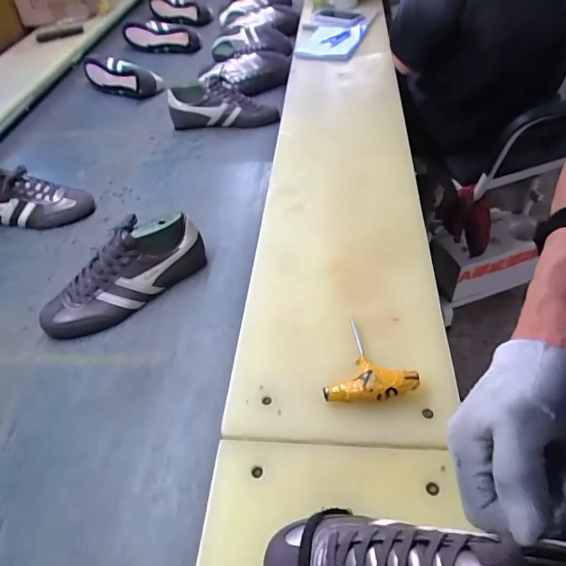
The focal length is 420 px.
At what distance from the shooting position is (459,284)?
4.233 ft

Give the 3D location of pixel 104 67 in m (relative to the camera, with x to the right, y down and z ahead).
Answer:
(-0.503, -0.607, 1.195)

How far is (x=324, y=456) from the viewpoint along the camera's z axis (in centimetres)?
44.9

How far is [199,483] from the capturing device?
19.49 inches

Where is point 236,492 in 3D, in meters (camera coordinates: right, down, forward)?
(-0.047, 0.214, 0.434)

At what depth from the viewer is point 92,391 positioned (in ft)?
1.928

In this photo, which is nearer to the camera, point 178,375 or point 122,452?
point 122,452

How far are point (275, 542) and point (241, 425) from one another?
125mm

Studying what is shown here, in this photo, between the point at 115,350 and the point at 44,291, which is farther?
the point at 44,291

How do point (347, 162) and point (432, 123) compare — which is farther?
point (432, 123)

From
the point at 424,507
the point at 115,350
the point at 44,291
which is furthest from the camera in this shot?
the point at 44,291

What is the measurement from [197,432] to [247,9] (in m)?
1.418

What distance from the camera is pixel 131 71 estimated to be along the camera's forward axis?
3.783ft

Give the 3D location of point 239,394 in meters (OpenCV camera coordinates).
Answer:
(-0.051, 0.131, 0.500)

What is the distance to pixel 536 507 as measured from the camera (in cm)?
23.3

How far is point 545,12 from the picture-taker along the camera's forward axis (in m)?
0.820

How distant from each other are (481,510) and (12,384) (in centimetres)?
61.2

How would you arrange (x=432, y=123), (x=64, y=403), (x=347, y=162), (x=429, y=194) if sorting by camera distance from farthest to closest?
(x=429, y=194) → (x=432, y=123) → (x=347, y=162) → (x=64, y=403)

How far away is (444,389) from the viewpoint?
47.6cm

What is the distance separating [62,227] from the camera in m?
0.836

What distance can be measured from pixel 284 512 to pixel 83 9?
1.727 metres

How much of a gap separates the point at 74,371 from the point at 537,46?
1.054 meters

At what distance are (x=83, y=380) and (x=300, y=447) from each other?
338 mm
